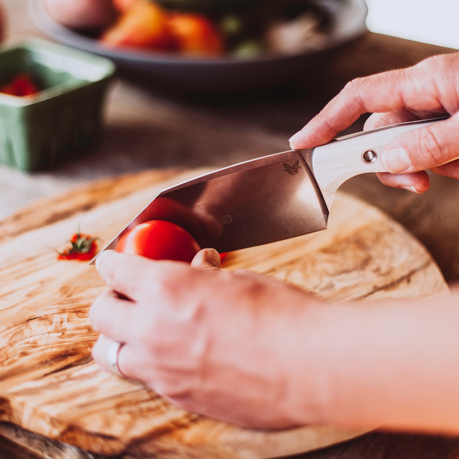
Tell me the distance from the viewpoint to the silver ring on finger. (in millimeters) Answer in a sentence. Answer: In this image, the depth of the silver ring on finger is roughly 389 mm.
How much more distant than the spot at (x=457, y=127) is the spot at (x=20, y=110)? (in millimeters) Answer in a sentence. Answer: The range offset of the spot at (x=20, y=110) beyond the spot at (x=457, y=127) is 165 mm.
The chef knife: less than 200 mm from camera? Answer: No
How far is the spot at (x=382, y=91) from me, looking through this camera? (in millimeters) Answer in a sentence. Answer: Looking through the camera, the spot at (x=382, y=91) is about 436 mm away.
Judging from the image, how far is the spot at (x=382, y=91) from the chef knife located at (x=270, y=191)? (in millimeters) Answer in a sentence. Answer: The vector from the spot at (x=382, y=91) to the chef knife located at (x=270, y=191) has a length of 92 mm.
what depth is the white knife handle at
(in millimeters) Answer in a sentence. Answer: The depth of the white knife handle is 438 mm.
